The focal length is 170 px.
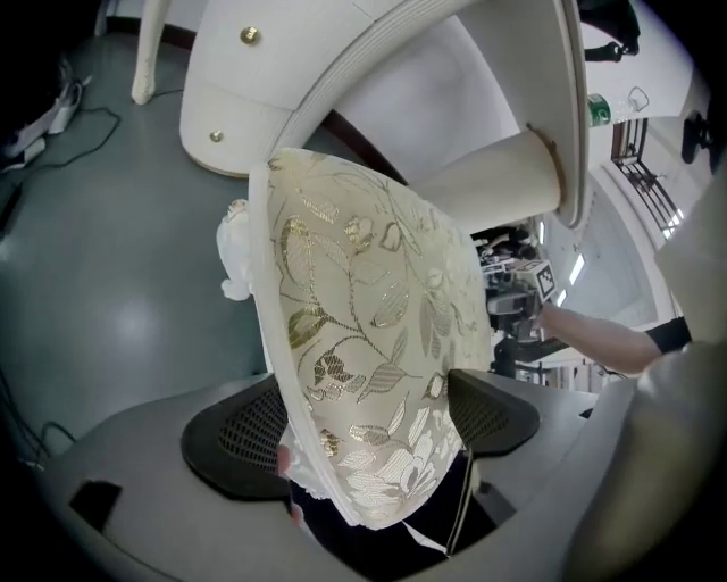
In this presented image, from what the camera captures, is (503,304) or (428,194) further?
(428,194)

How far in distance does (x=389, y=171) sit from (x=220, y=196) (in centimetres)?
83.5

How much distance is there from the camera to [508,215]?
471 millimetres

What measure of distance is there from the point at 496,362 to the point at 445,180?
143.5 centimetres

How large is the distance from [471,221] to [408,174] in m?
0.553

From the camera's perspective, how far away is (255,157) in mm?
319

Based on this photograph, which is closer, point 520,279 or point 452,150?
point 520,279

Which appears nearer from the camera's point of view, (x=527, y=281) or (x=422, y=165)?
(x=527, y=281)

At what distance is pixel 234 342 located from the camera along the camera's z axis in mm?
335

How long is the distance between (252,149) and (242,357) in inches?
19.62

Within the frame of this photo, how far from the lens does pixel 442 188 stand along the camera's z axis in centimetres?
52.2

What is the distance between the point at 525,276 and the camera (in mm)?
263

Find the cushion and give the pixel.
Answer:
[365,340]

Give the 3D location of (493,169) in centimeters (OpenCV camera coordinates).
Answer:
(38.0, -37.4, 40.0)

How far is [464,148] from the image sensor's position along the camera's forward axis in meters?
0.653

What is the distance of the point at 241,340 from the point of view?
0.348 m

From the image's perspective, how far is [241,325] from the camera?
35.4cm

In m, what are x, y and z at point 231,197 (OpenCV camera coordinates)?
(-0.381, -0.255, 0.360)
